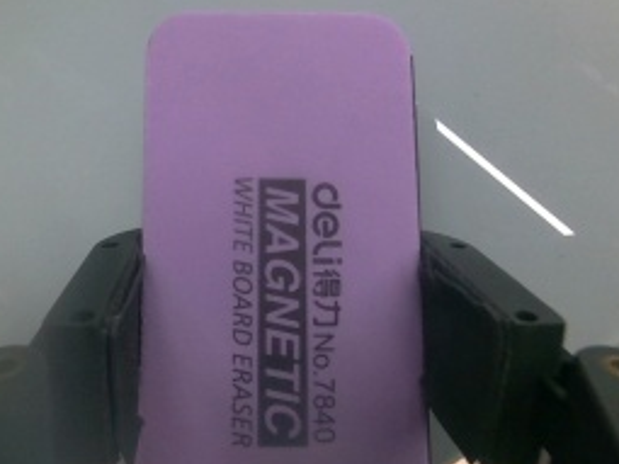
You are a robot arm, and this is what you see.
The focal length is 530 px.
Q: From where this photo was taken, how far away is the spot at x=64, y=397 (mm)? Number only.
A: 65
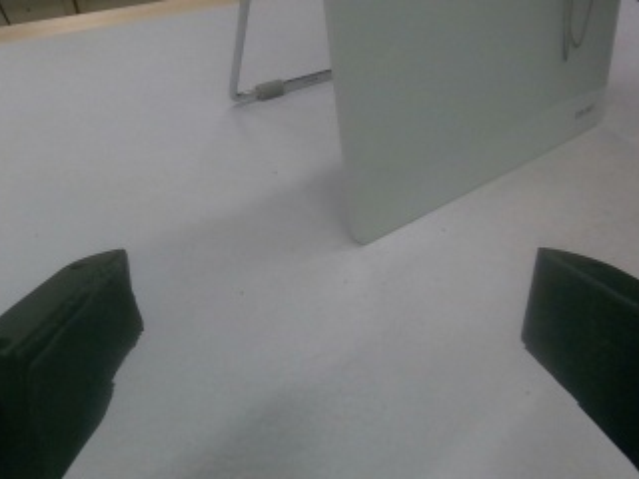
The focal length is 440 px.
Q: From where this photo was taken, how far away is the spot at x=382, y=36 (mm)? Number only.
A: 172
